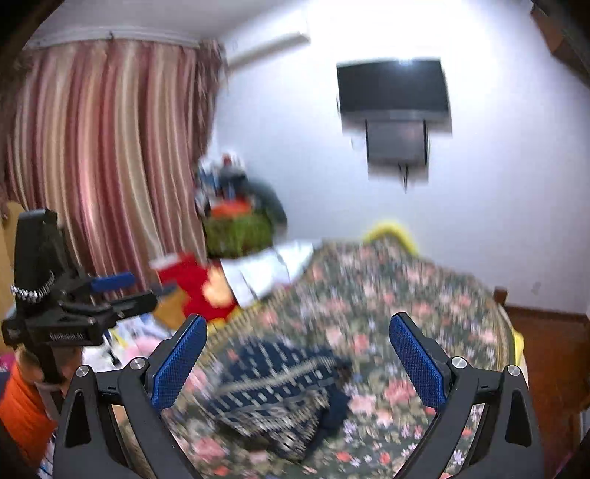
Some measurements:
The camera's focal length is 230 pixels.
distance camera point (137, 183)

144.8 cm.

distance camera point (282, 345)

39.7 cm.

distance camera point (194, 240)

182.9 cm.

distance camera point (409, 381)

33.6 cm.

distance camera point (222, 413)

27.3 cm.

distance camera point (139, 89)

129.3 cm.

